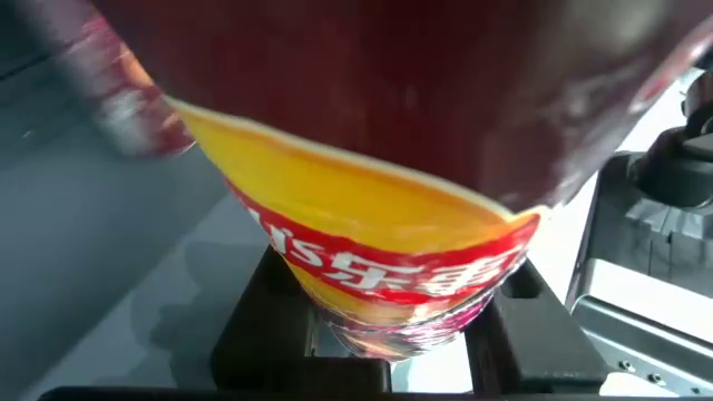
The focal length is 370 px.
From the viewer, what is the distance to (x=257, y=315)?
0.079 m

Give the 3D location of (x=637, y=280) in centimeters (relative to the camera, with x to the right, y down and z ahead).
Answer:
(28.9, 7.7, 36.9)

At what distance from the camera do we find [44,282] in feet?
0.711

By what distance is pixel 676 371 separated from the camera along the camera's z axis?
12.94 inches

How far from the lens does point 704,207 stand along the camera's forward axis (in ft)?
1.374

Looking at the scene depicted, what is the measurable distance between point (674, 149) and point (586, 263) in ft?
0.530

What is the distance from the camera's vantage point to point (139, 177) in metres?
0.264

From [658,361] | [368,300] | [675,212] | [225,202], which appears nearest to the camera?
[368,300]

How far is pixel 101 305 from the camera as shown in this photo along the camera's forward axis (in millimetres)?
213

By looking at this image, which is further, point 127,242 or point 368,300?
point 127,242

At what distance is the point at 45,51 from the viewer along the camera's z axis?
256 millimetres

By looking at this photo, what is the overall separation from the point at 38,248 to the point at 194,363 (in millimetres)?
128

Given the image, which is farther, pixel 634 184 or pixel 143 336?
pixel 634 184

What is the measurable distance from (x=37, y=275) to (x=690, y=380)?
20.37 inches

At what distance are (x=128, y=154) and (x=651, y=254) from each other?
1.689ft

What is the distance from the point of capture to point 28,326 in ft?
0.665

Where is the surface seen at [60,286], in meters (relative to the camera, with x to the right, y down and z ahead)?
(-0.177, 0.049, 0.216)

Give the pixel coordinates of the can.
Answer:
(379, 223)
